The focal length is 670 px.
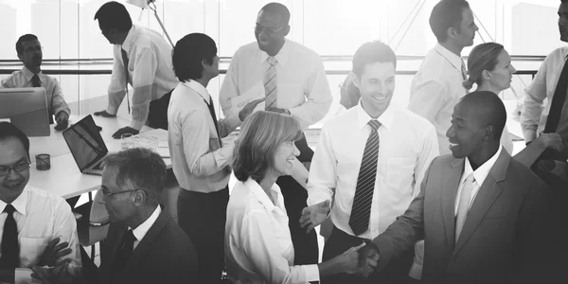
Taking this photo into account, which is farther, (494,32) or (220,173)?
(494,32)

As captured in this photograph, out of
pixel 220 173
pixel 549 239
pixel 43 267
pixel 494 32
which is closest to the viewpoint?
pixel 549 239

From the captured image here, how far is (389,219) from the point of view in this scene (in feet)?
8.86

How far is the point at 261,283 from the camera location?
2.27 meters

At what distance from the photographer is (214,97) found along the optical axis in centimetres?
1056

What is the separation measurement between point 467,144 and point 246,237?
795 millimetres

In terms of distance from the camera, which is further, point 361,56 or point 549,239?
point 361,56

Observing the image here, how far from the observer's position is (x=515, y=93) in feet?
35.5

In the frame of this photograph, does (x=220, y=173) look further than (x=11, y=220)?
Yes

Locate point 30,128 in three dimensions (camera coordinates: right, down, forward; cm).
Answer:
(-178, -10, 467)

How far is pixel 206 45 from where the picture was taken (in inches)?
130

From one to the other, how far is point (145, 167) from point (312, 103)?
69.8 inches

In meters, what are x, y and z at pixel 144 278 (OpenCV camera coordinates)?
(-0.45, 0.44, 2.17)

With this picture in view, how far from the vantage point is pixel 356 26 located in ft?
36.1

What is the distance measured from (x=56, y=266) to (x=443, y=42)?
7.12 ft

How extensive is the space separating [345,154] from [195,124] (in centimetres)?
88

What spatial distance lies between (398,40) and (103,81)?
4920 millimetres

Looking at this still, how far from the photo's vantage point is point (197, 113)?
10.7 feet

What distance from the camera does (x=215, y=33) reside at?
10.9 m

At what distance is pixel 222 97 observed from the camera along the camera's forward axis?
402 cm

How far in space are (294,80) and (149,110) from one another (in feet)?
4.63

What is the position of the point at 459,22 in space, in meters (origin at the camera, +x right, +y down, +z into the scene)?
(0.90, -0.62, 3.43)

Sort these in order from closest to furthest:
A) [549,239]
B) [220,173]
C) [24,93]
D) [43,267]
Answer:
[549,239] < [43,267] < [220,173] < [24,93]
